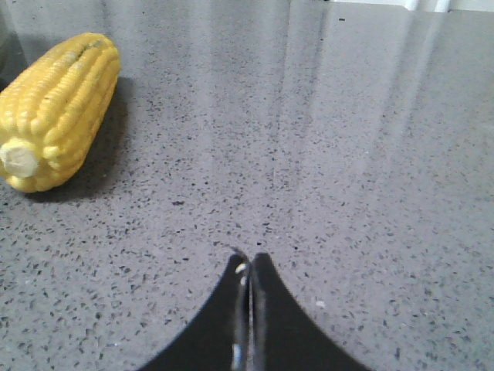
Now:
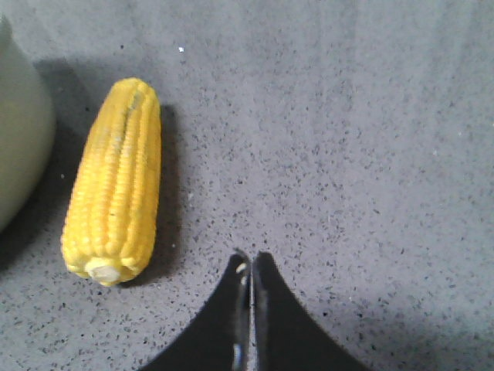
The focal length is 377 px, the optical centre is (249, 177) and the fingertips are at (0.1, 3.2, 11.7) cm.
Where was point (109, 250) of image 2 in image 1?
[34, 128]
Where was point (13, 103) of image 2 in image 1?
out of view
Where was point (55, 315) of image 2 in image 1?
out of view
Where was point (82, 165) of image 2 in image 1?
[26, 69]
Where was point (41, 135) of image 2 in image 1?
out of view
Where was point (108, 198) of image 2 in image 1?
[46, 87]
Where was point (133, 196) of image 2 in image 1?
[73, 98]
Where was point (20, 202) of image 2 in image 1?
out of view
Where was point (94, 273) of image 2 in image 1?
[8, 158]
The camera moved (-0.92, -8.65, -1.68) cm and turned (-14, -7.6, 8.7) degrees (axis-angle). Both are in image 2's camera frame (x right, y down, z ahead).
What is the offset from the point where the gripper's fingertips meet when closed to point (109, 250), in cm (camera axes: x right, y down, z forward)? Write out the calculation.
In image 1: (34, 128)
Lens distortion: small
With the camera's turn undone = (34, 128) rotated by (14, 7.6, -8.7) degrees = (75, 66)
Shift in y = 66 - 250 = -184 px
Pixels from centre = 66 - 177 = -111 px
Depth = (focal length × move down - pixels from centre × move ahead) / shift = (377 × (-8.65) - (-111) × (-1.68)) / (-184) = (-3261.05 - 186.48) / (-184) = -3447.53 / (-184) = 18.7 cm
Right of the camera = (x - centre x) × depth / focal length = (109 - 249) × 18.7 / 377 = -6.9 cm
Down from the camera = (y - centre y) × depth / focal length = (250 - 177) × 18.7 / 377 = 3.6 cm
Offset = (right, down, depth) - fingertips = (-6.9, 3.6, 18.7) - (0.1, 3.2, 11.7) = (-7.0, 0.4, 7.0) cm
Between the fingers? no
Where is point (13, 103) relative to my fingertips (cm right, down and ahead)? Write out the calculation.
In image 1: out of view, so can't triangulate
Depth ≈ 25.4 cm
Right of the camera ≈ -15.7 cm
Down from the camera ≈ -4.9 cm
Offset = (right, down, depth) - fingertips = (-15.7, -4.9, 25.4) - (0.1, 3.2, 11.7) = (-15.8, -8.1, 13.7) cm
Between the fingers? no
